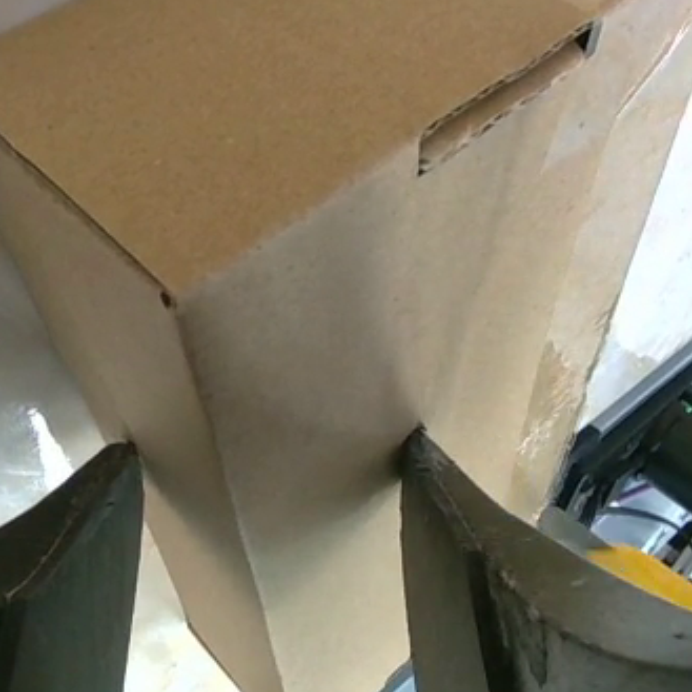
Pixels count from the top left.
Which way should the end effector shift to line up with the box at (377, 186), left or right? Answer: Right, judging by the image.
